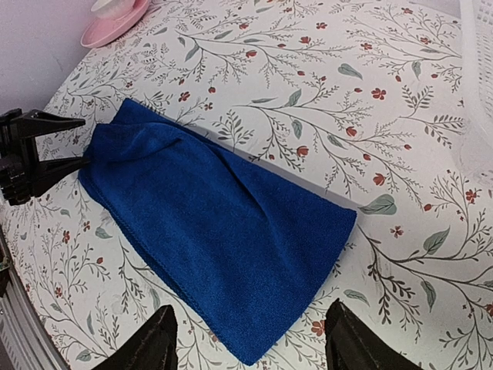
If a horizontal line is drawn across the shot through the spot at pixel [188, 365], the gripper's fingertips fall above it.
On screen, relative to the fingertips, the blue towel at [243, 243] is higher.
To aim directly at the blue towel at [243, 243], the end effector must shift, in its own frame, down.
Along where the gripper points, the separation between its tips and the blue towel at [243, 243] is 11.5 centimeters.
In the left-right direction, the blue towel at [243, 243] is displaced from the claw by 0.4 centimeters to the left.
